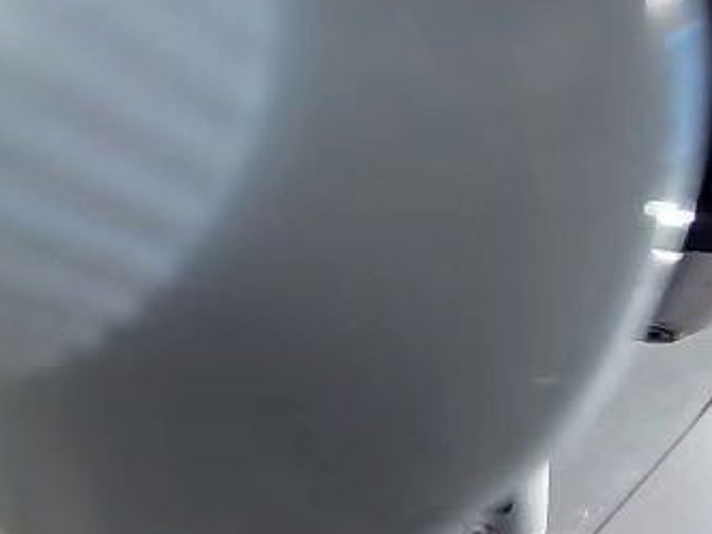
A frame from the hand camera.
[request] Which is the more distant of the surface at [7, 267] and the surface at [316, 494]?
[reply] The surface at [316, 494].
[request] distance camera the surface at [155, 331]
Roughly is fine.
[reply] ~3 inches.
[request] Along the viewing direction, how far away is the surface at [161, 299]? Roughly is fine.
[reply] ~3 inches.
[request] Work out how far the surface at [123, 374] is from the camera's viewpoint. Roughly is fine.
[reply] ~3 inches.
